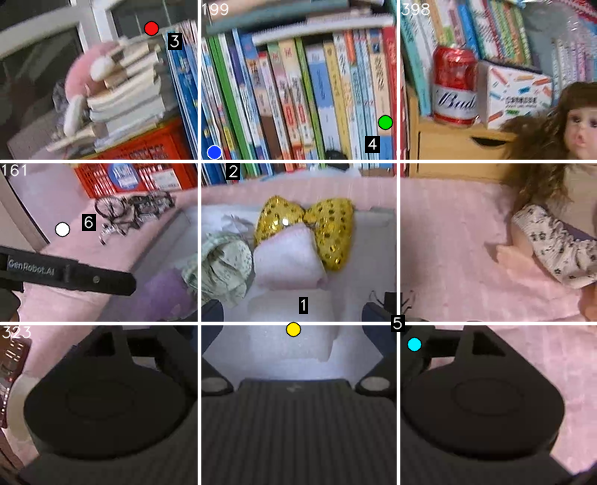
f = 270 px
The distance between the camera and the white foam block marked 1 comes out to 0.196m.
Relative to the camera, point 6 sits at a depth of 0.511m.
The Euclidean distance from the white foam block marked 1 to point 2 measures 0.367m.
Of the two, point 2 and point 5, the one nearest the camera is point 5.
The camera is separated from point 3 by 0.557m.
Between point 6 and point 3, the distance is 0.612m.
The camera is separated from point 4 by 0.389m.
